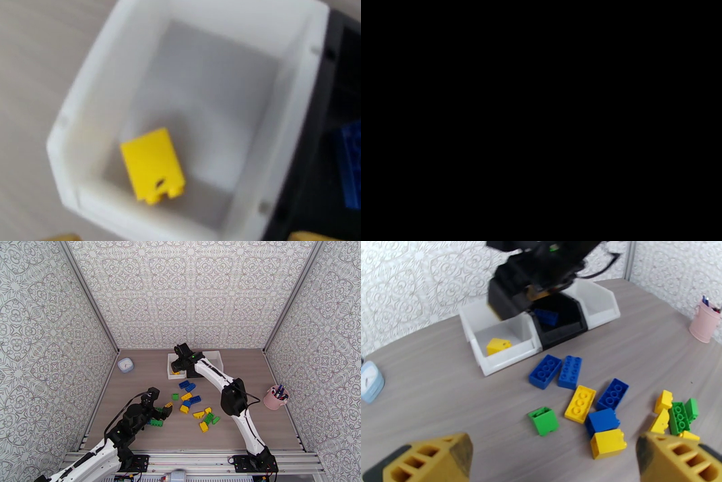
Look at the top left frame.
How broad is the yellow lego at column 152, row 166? 3.4 cm or so.
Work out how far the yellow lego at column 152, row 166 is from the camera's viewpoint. That's 17.8 cm.
